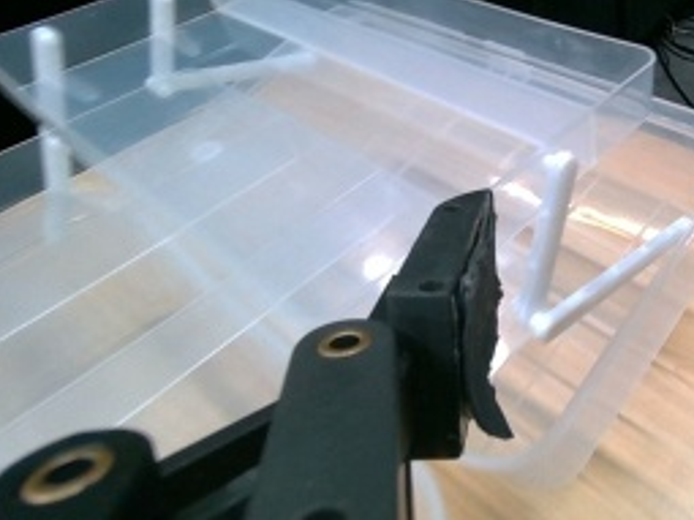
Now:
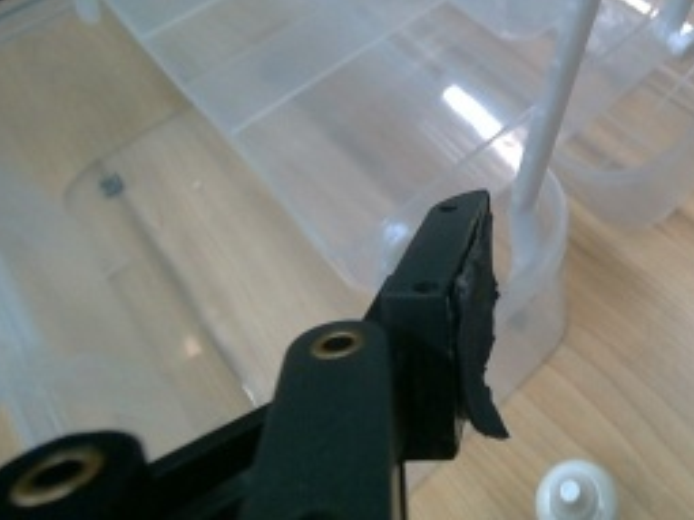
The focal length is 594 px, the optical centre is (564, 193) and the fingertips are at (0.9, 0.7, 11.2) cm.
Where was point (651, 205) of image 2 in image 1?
[571, 454]
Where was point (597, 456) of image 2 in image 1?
out of view
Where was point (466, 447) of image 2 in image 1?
out of view
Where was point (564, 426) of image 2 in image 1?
out of view
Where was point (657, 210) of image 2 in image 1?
[576, 462]
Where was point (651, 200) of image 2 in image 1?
[571, 447]
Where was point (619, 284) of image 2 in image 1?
out of view
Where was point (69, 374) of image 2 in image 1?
out of view
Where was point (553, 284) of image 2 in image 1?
out of view
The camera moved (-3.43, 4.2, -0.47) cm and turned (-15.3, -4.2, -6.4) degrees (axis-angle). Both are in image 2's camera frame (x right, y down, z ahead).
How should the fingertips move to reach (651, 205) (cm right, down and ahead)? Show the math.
Match in image 1: (571, 454)
Lens distortion: small
Without the rotation = (571, 454) rotated by (15.3, 4.2, 6.4) degrees = (594, 283)
Disparity in y = 283 - 205 = 78 px
Pixels from centre = 283 - 193 = 90 px
Depth = (focal length * move down - pixels from centre * move ahead) / disparity = (594 * 4.2 - 90 * (-0.47)) / 78 = (2494.8 - (-42.3)) / 78 = 2537.1 / 78 = 32.5 cm
Right of the camera = (x - centre x) * depth / focal length = (651 - 564) * 32.5 / 594 = 4.8 cm
Down from the camera = (y - centre y) * depth / focal length = (205 - 193) * 32.5 / 594 = 0.7 cm
Offset = (right, down, depth) - fingertips = (4.8, 0.7, 32.5) - (0.9, 0.7, 11.2) = (3.9, 0.0, 21.3) cm
Between the fingers? no
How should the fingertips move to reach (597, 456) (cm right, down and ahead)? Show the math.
Match in image 1: out of view, so can't triangulate
Estimated depth: about 26.9 cm
Right of the camera = (x - centre x) * depth / focal length = (597 - 564) * 26.9 / 594 = 1.5 cm
Down from the camera = (y - centre y) * depth / focal length = (456 - 193) * 26.9 / 594 = 11.9 cm
Offset = (right, down, depth) - fingertips = (1.5, 11.9, 26.9) - (0.9, 0.7, 11.2) = (0.6, 11.2, 15.7) cm
Between the fingers? no
